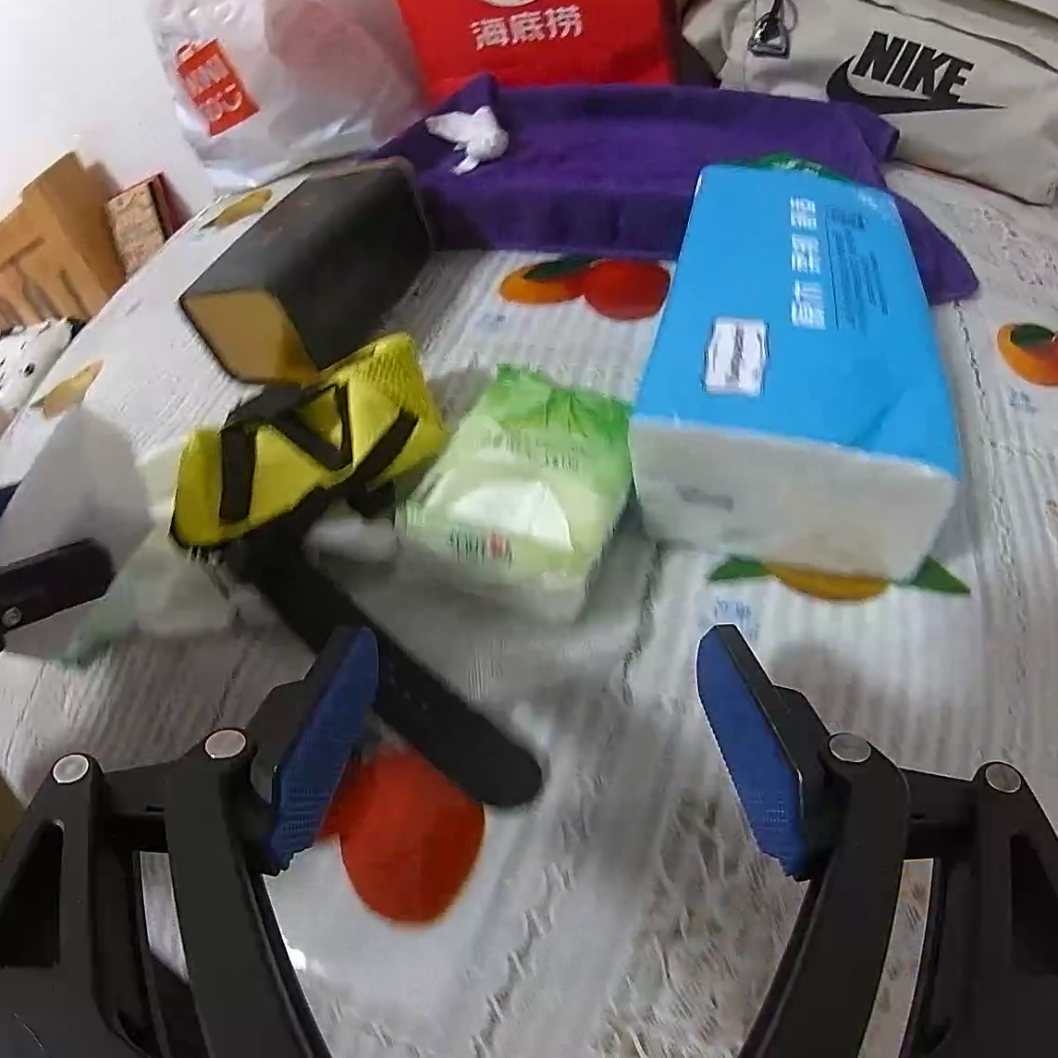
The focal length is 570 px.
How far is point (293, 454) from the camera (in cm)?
19.4
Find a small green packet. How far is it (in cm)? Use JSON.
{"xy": [518, 509], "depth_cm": 15.2}
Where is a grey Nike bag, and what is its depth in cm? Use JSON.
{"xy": [934, 70], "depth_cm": 25.1}
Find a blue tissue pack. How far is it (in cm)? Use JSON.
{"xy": [791, 429], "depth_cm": 12.5}
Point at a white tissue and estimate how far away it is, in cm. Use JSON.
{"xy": [477, 133], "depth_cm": 37.9}
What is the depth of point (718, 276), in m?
0.16
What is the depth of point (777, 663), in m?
0.15
